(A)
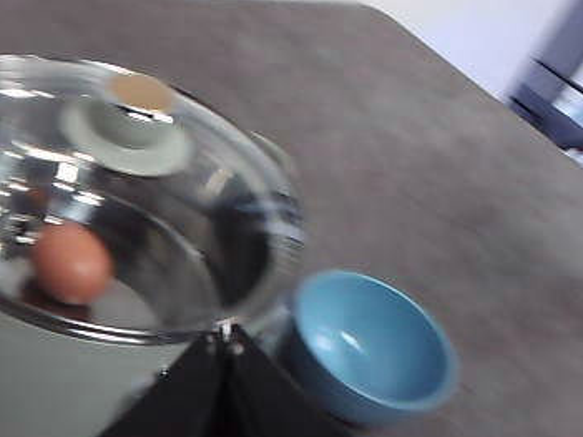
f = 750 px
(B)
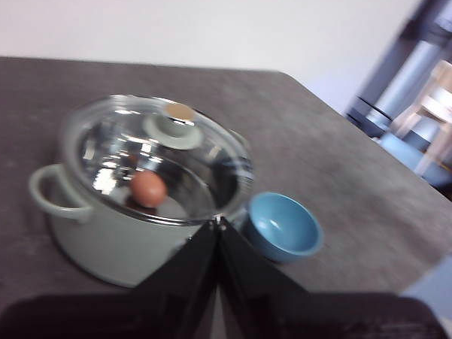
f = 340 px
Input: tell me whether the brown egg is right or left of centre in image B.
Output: left
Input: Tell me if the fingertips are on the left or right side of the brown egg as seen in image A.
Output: right
